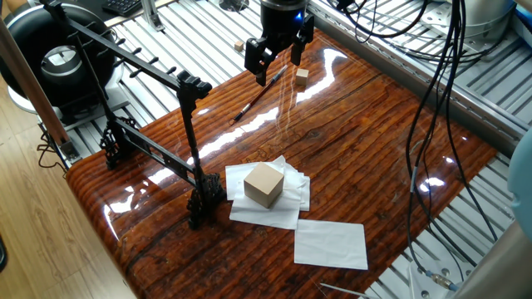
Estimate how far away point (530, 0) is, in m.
0.349
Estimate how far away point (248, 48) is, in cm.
65.0
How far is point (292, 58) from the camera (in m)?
0.759
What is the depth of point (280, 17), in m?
0.608
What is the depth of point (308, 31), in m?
0.705
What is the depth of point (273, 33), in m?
0.643
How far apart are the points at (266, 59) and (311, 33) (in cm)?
10.9
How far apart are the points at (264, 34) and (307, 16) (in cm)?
9.4
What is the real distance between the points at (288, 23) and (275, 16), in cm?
2.4
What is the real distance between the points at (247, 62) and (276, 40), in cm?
6.3
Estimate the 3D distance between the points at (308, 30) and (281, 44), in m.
0.077
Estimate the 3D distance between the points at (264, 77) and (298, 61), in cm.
8.9
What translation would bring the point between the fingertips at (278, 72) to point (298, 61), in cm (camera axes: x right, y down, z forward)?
3.7, -2.4, 0.5
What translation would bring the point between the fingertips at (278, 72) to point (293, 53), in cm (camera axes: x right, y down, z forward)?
2.8, -3.8, 0.5
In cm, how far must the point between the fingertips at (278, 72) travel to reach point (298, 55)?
5.0
